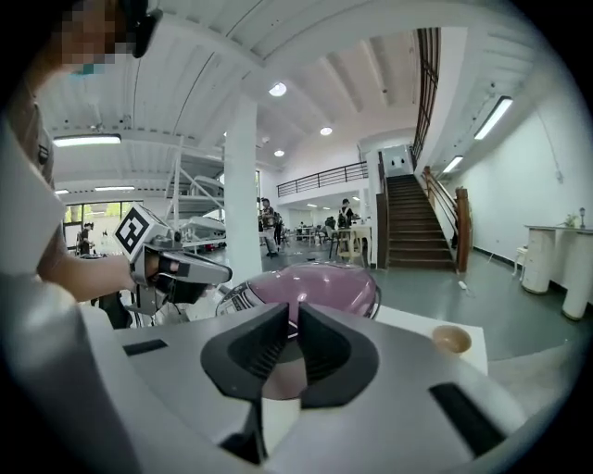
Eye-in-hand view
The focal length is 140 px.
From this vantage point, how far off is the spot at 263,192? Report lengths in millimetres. Close to 7617 millimetres.
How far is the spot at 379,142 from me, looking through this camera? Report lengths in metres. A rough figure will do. 5.53 metres, roughly.
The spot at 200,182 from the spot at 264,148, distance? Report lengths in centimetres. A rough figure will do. 726 centimetres
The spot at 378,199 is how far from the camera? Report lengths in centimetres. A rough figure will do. It's about 216 centimetres away.
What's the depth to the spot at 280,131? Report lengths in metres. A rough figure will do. The spot at 280,131 sits about 6.16 metres away.
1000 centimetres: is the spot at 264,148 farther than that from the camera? no
